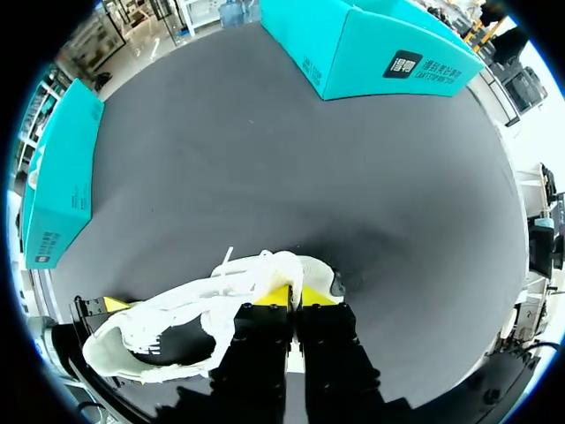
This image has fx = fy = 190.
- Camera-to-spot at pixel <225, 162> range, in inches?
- roughly 7.4 inches
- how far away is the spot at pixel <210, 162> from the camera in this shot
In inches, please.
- roughly 7.3 inches
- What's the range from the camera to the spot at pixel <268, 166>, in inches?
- roughly 7.5 inches
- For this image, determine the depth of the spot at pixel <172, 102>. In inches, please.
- roughly 7.6 inches
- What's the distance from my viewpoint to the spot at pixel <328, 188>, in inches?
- roughly 7.6 inches
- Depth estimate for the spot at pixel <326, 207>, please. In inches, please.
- roughly 7.5 inches
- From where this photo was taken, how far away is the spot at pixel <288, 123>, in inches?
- roughly 7.8 inches
